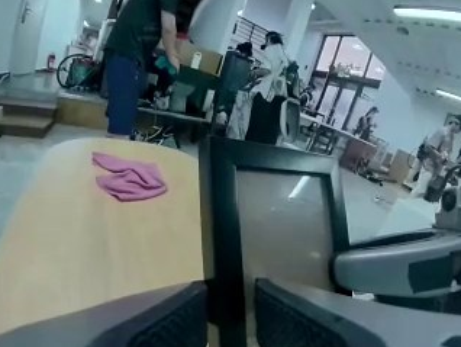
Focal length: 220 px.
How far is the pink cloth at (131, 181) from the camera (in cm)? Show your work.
Real span ≈ 15.6 cm
Endpoints: (102, 174), (167, 190)
Apparent span = √((167 - 102)² + (190 - 174)²) = 67 px
Distance from the camera = focal length × real span / apparent span = 220 × 15.6 / 67 = 51.2 cm
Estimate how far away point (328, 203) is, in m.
0.148
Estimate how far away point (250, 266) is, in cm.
11.0
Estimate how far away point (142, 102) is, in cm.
204.3
